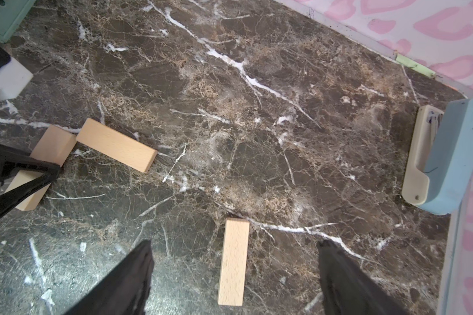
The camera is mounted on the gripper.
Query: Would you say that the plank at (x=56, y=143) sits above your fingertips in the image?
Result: Yes.
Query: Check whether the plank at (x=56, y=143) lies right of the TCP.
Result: no
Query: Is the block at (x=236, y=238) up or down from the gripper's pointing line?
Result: It's down.
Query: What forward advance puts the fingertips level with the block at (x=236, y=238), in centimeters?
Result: That'd be 10.4 centimeters.
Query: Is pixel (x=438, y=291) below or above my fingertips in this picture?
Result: Pixel (x=438, y=291) appears below the fingertips in the picture.
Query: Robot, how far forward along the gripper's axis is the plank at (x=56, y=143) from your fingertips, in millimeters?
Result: Approximately 140 millimeters.
